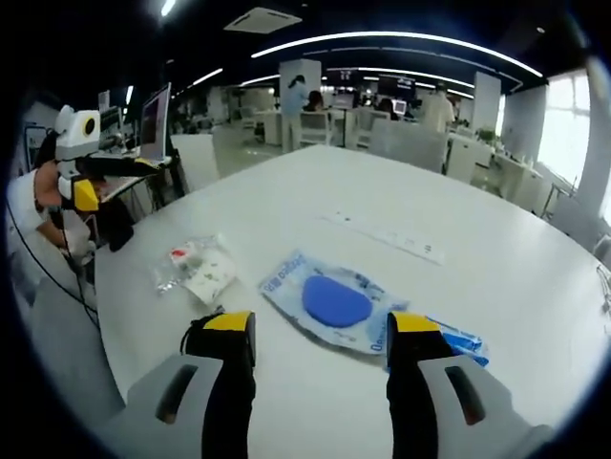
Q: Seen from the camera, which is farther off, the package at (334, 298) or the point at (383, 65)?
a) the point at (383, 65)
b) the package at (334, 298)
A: a)
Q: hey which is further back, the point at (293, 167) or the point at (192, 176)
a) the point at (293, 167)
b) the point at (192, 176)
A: b)
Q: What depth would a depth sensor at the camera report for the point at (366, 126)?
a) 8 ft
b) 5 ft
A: a)
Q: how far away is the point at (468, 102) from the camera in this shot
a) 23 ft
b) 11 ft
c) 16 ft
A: b)
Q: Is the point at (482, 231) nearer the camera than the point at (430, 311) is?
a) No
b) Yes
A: a)
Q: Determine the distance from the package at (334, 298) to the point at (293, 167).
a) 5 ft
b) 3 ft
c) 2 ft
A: c)
